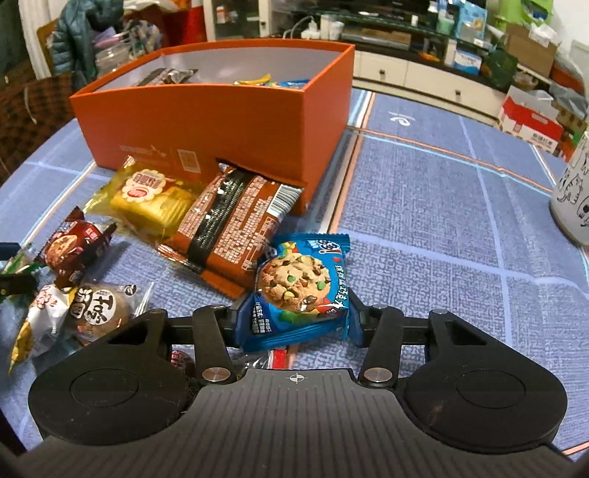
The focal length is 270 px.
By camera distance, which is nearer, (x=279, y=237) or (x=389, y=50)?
(x=279, y=237)

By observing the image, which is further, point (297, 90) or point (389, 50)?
point (389, 50)

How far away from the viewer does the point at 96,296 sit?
135 millimetres

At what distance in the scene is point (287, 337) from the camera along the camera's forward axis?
12.1cm

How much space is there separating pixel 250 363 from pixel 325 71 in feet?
0.602

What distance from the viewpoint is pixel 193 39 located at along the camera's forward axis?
4.467 feet

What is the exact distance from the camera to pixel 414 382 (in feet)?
0.167

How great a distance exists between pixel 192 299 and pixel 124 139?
0.563ft

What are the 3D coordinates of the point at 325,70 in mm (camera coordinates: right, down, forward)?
(18, -111, 166)

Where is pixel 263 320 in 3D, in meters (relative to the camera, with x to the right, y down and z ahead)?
(-0.017, 0.041, 0.121)

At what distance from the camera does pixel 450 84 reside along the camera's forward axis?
1057mm

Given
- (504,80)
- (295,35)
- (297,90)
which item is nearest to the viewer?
(297,90)

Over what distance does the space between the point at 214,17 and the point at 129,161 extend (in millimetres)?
1731

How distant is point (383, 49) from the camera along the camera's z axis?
1094 millimetres

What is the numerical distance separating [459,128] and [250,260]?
0.357 metres

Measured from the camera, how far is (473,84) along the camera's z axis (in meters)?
0.997

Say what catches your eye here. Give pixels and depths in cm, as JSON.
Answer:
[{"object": "blue chocolate-chip cookie packet", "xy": [298, 291], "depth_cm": 12.7}, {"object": "brown wafer pack", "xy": [230, 224], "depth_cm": 15.7}, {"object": "round brown pastry", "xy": [101, 309], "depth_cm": 12.9}]

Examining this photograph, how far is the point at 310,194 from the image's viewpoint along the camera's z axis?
0.715 ft
